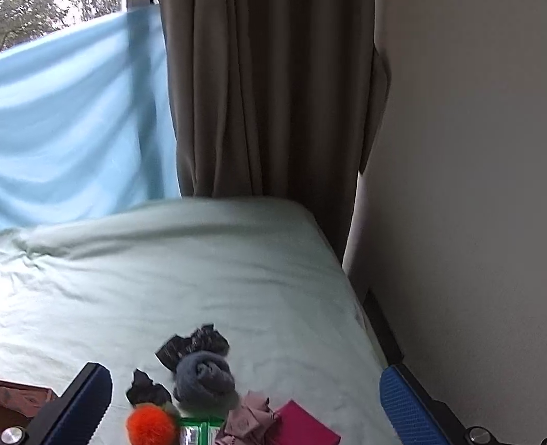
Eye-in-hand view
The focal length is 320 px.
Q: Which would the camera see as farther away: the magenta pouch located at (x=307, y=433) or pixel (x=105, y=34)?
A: pixel (x=105, y=34)
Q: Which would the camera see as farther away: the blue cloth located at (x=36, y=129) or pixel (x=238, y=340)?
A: the blue cloth located at (x=36, y=129)
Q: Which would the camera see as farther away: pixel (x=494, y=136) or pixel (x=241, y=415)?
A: pixel (x=494, y=136)
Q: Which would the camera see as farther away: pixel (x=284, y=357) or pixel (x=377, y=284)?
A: pixel (x=377, y=284)
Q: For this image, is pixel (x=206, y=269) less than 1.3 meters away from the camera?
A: yes
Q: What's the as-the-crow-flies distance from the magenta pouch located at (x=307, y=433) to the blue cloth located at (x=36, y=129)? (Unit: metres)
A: approximately 1.118 meters
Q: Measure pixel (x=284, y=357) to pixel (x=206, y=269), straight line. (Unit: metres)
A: approximately 0.257 meters
